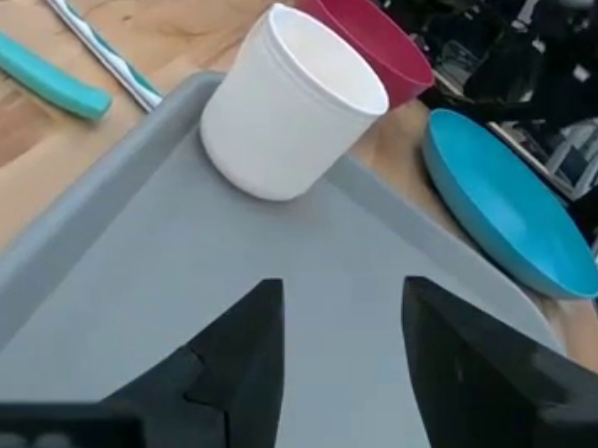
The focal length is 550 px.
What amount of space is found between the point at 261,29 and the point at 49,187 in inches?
5.35

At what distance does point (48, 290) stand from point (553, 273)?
0.511 m

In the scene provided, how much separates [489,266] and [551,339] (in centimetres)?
7.4

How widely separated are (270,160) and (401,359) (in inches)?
5.57

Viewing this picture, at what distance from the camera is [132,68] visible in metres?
0.333

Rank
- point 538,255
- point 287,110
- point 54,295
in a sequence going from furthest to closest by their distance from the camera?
point 538,255, point 287,110, point 54,295

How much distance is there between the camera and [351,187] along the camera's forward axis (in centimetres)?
41.3

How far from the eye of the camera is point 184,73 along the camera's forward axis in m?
0.384

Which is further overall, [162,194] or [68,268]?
[162,194]

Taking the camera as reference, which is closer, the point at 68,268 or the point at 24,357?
the point at 24,357

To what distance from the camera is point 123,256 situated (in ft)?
0.813

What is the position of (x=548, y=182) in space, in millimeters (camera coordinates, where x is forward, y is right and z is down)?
(769, 353, -59)

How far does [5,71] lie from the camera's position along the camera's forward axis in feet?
0.908

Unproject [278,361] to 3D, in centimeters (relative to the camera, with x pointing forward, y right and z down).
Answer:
(9.2, -0.3, 2.3)

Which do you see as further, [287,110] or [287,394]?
[287,110]

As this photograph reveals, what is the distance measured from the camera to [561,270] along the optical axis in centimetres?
57.6

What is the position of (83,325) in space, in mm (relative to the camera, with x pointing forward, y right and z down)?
(215, -85, 40)

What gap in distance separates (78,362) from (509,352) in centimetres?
17.6

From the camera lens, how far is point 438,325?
8.6cm

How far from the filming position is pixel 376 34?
541 millimetres

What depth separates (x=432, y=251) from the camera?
1.402 ft

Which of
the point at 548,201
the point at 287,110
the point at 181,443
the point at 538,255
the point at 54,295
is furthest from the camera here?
the point at 548,201

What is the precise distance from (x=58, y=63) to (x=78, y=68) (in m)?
0.012
